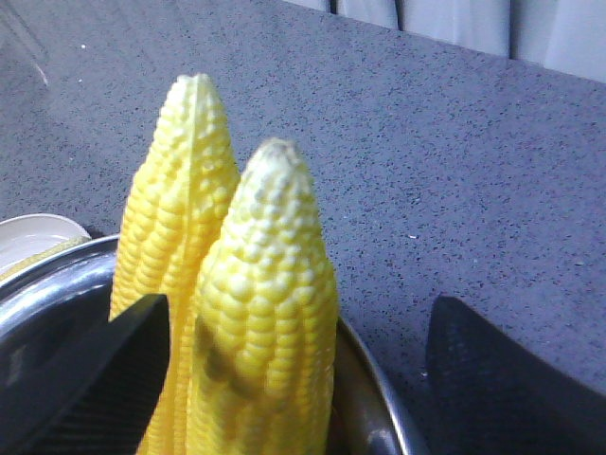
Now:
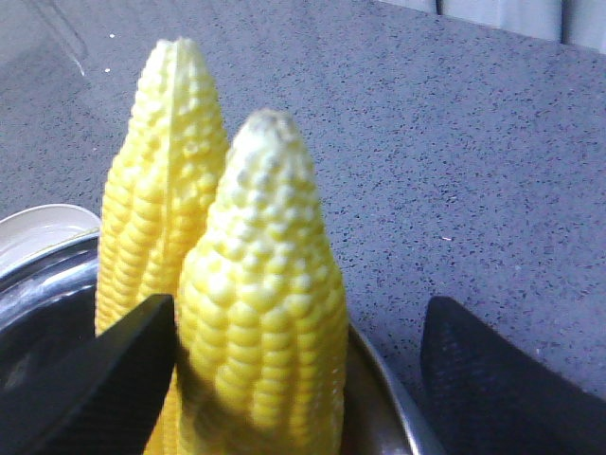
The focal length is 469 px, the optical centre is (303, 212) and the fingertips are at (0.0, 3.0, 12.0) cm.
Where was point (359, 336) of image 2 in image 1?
[344, 323]
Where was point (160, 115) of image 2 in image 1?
[182, 139]
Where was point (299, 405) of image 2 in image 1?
[304, 378]
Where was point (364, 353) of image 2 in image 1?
[348, 337]
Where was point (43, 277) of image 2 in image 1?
[42, 284]
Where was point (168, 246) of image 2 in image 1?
[187, 251]
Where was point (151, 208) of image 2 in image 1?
[174, 218]
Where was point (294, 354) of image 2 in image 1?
[301, 336]
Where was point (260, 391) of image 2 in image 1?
[274, 368]
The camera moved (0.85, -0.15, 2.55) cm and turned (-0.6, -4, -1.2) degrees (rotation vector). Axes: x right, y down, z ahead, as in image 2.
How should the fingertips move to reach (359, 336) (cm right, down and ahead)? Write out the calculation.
Same point in image 1: (344, 323)
Lens distortion: small
Corrected for the turn = (344, 323) rotated by (0.6, 4, 1.2) degrees = (375, 320)
Shift in x = 375 - 359 = 16 px
Pixels from centre = 375 - 303 = 72 px
Depth = (focal length * move right - pixels from centre * move ahead) / shift = (469 * 0.85 - 72 * 2.55) / 16 = (398.65 - 183.6) / 16 = 215.05 / 16 = 13.4 cm
Right of the camera = (x - centre x) * depth / focal length = (359 - 303) * 13.4 / 469 = 1.6 cm
Down from the camera = (y - centre y) * depth / focal length = (336 - 212) * 13.4 / 469 = 3.5 cm
From the fingertips = (right, down, depth) - fingertips = (1.6, 3.5, 13.4) - (0.0, 3.0, 12.0) = (1.6, 0.5, 1.4) cm
Between the fingers? maybe
